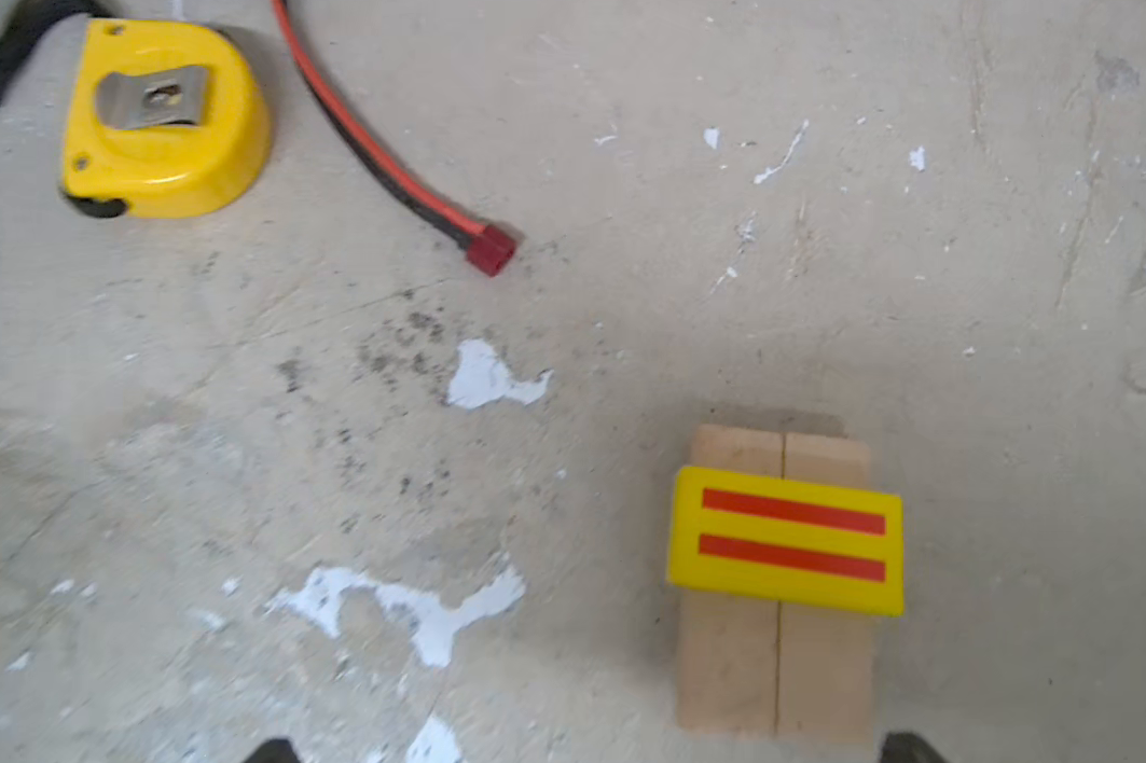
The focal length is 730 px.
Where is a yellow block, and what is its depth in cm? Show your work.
Position in the image: (786, 540)
Edges: (673, 524), (902, 556)
Apparent size = sqrt((902 - 673)^2 + (556 - 524)^2) = 231 px
True size ≈ 5.8 cm
Depth = focal length * true size / apparent size = 730 * 5.8 / 231 = 18.3 cm
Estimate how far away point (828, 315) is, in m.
0.23
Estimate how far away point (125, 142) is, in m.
0.22
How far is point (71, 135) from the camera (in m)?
0.22
